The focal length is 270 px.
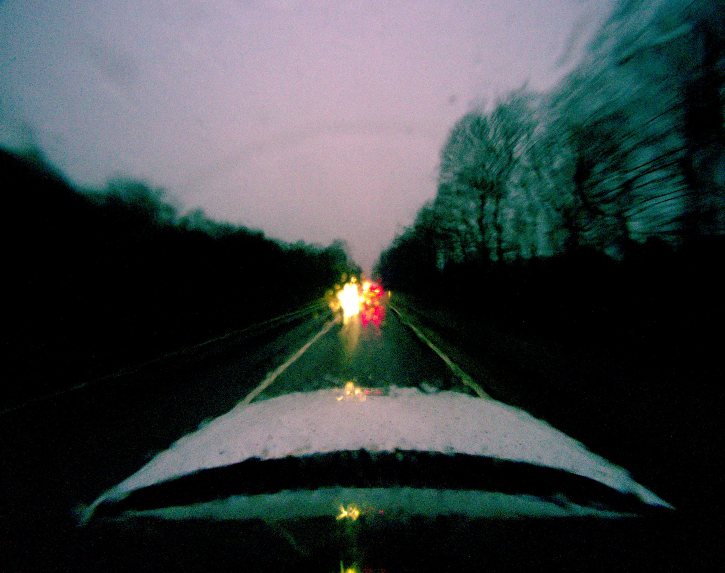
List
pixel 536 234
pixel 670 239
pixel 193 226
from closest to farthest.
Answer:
pixel 670 239 → pixel 536 234 → pixel 193 226

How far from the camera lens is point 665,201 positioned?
10221 millimetres

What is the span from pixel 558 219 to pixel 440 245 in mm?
14159

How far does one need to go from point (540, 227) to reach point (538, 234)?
2.10m

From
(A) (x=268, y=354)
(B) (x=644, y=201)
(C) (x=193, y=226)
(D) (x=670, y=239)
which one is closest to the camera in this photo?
(A) (x=268, y=354)

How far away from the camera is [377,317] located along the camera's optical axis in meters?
25.0

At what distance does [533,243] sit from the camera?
59.2ft

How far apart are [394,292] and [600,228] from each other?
2337cm

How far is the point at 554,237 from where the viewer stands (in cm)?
1382

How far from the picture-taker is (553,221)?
1291 cm

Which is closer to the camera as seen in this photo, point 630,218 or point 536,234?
point 630,218

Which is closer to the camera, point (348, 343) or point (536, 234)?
point (348, 343)

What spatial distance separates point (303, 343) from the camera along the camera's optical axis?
7154 mm

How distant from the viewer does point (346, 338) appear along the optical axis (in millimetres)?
7845

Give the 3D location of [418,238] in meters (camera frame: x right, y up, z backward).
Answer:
(7.20, 6.50, -38.62)

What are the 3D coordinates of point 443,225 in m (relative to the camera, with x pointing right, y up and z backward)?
(6.75, 5.19, -24.17)

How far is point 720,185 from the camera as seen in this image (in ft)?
44.0

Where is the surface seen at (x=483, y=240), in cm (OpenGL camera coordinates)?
(961, 367, -2256)

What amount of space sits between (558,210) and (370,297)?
1576 centimetres

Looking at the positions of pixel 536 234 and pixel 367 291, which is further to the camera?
pixel 367 291

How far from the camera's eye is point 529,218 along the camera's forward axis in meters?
18.9

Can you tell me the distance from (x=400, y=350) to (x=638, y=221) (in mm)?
11793

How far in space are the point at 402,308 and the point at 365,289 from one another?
22.7ft
